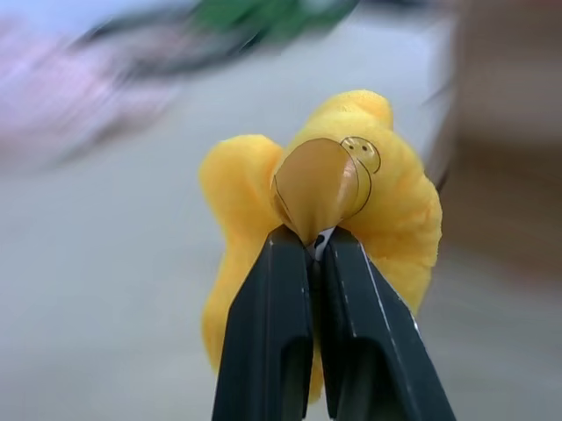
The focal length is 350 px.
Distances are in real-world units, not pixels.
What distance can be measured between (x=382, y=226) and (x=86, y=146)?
1.068 feet

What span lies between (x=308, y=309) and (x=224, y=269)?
5.6cm

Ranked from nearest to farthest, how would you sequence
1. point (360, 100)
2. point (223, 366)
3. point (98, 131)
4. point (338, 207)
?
point (223, 366) < point (338, 207) < point (360, 100) < point (98, 131)

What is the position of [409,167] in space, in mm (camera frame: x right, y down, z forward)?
(36, -12, 95)

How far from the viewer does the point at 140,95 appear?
14.38 inches

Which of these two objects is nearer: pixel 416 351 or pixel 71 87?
pixel 416 351

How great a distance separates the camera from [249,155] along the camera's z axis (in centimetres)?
10.4

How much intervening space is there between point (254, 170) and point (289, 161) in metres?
0.017

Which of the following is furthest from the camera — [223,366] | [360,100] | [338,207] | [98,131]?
[98,131]

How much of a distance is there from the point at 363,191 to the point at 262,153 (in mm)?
33

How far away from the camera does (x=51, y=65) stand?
366 millimetres

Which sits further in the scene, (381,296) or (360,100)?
(360,100)

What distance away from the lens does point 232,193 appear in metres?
0.107

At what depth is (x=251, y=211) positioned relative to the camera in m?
0.103

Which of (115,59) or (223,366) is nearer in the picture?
(223,366)

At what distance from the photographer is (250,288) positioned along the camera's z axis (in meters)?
0.067

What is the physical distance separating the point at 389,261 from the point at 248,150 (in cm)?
5.3

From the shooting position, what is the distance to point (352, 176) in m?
0.085

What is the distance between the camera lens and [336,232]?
83mm

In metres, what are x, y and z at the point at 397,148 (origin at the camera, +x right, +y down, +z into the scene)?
(0.032, -0.017, 0.093)

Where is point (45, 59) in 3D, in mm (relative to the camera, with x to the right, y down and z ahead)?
(-253, -165, 367)

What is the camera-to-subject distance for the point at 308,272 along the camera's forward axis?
0.079m

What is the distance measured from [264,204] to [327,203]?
23 millimetres
